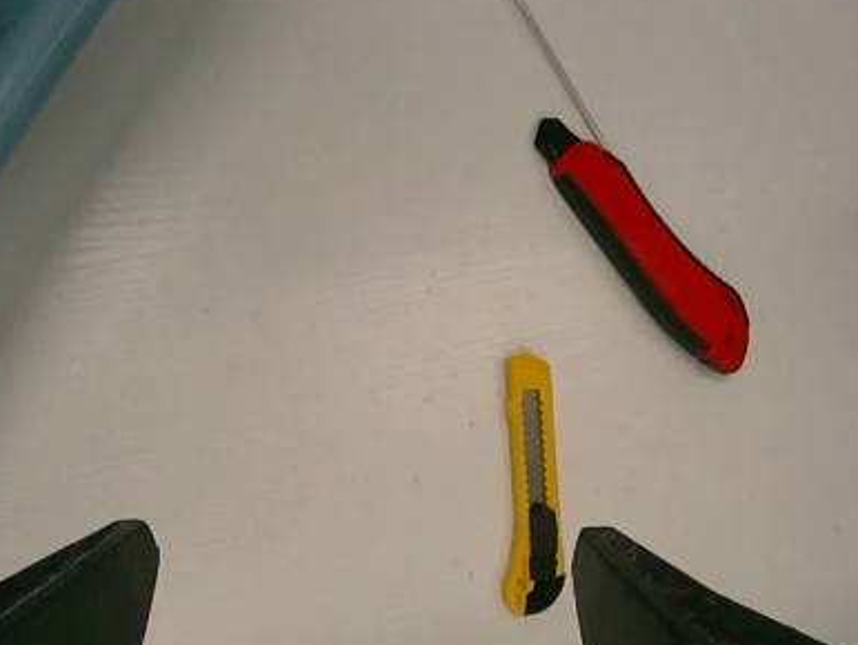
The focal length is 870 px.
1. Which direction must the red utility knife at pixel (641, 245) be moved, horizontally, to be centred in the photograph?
Left.
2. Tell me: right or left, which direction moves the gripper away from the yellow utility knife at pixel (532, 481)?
Left.
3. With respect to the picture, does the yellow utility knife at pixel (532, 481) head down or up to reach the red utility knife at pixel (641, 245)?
Up.
